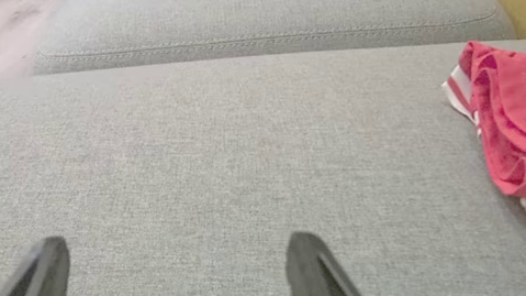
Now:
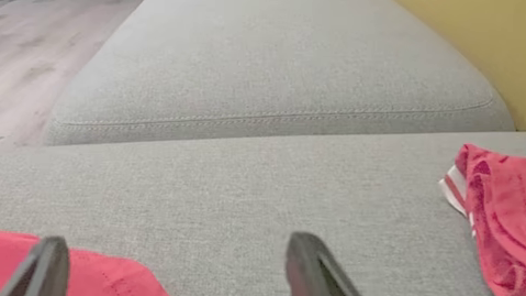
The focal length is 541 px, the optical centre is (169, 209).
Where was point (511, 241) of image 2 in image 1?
[519, 134]
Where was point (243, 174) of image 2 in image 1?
[235, 89]
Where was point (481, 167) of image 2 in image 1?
[487, 62]
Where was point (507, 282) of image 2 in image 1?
[515, 177]
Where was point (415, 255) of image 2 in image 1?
[417, 158]
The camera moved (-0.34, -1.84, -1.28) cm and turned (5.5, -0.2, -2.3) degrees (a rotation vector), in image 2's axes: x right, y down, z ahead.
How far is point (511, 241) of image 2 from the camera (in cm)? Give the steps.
Same point in image 1: (519, 134)
Lens distortion: small
With the camera's turn undone = (519, 134) rotated by (-5.5, 0.2, 2.3) degrees = (521, 200)
Parallax in y = 200 - 241 = -41 px
Pixels from centre = 200 - 209 = -9 px
Depth = (focal length · move down - pixels from centre · move ahead) / parallax = (541 · (-1.84) - (-9) · (-1.28)) / (-41) = (-995.44 - 11.52) / (-41) = -1006.96 / (-41) = 24.6 cm
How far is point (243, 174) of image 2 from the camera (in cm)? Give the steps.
Same point in image 1: (235, 89)
Lens distortion: small
With the camera's turn undone = (235, 89) rotated by (-5.5, 0.2, 2.3) degrees = (239, 145)
Parallax in y = 145 - 174 = -29 px
Pixels from centre = 145 - 209 = -64 px
Depth = (focal length · move down - pixels from centre · move ahead) / parallax = (541 · (-1.84) - (-64) · (-1.28)) / (-29) = (-995.44 - 81.92) / (-29) = -1077.36 / (-29) = 37.2 cm
